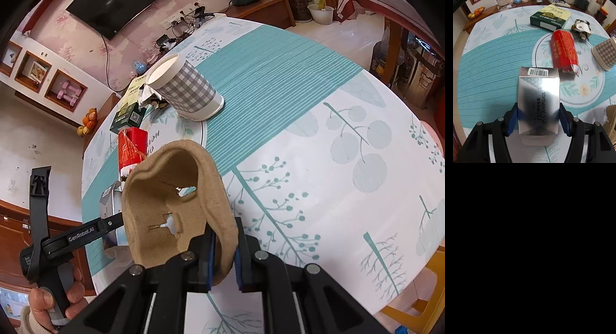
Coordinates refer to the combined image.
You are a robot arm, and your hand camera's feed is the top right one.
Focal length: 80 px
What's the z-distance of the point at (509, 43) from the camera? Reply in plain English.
5.6 inches.

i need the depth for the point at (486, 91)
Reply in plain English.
Somewhere near 4.7 inches.

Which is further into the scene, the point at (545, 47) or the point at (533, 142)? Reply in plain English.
That's the point at (545, 47).

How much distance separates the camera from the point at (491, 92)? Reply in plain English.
About 4.7 inches from the camera.

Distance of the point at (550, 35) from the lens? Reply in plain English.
Around 5.8 inches.

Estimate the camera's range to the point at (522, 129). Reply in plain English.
Around 3.6 inches.

